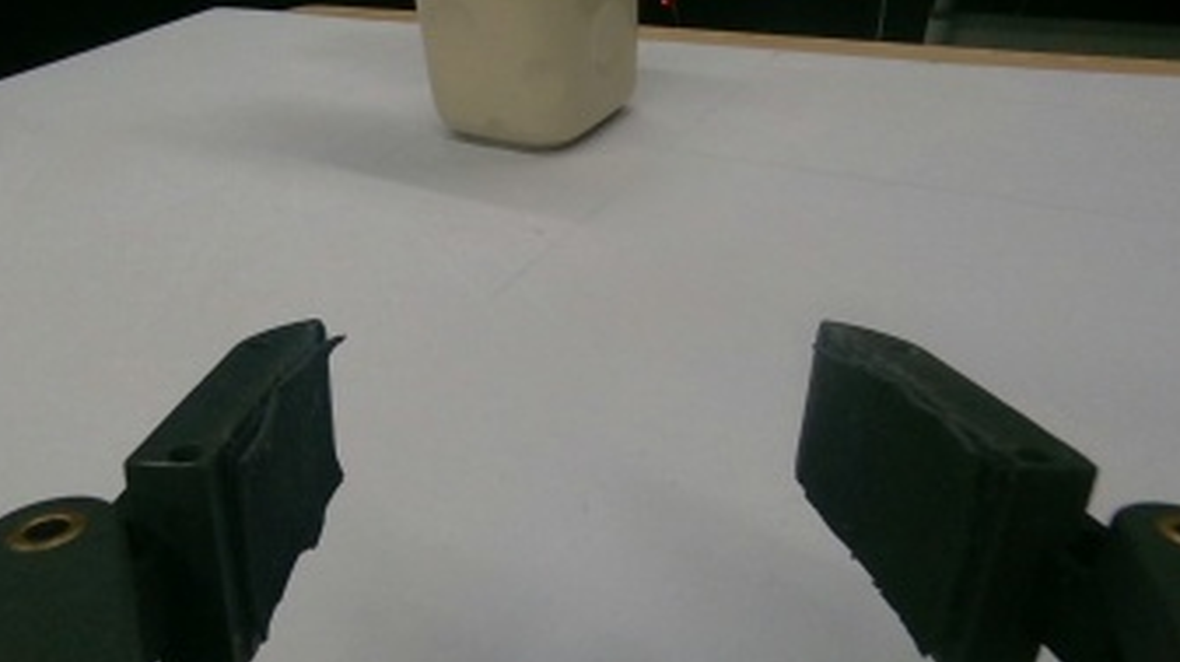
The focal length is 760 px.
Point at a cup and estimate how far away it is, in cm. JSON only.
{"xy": [526, 29], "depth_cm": 30.6}
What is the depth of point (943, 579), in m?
0.077
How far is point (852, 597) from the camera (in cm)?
15.1
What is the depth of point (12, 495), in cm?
19.9
